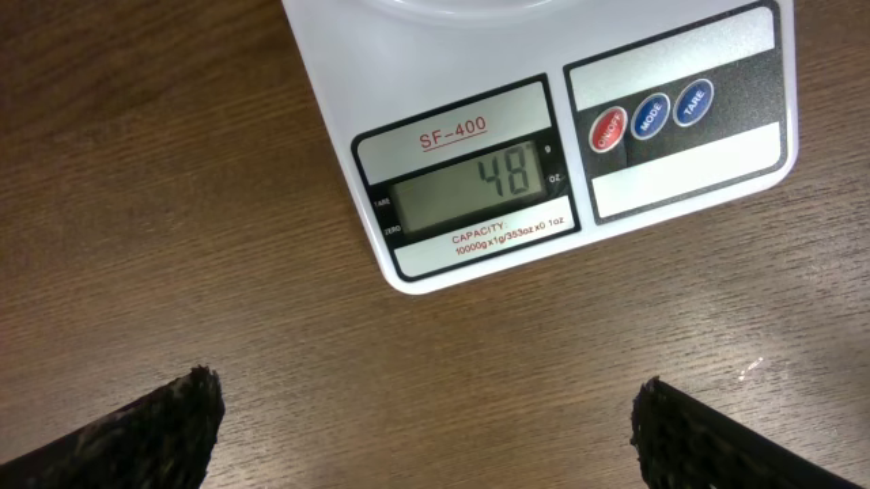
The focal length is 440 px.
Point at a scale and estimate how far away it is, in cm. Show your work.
Position in the image: (545, 124)
Opposite edges: (335, 146), (795, 146)
Size in the image = 795 - 335 = 460 px
True size ≈ 15.8 cm
Depth = focal length * true size / size in the image = 440 * 15.8 / 460 = 15.1 cm
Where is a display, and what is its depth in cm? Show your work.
Position in the image: (496, 178)
Opposite edges: (398, 211), (539, 166)
Size in the image = sqrt((539 - 398)^2 + (211 - 166)^2) = 148 px
True size ≈ 5.1 cm
Depth = focal length * true size / size in the image = 440 * 5.1 / 148 = 15.2 cm
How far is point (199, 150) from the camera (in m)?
0.173
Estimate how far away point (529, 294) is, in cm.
18.1
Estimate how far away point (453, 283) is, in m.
0.166
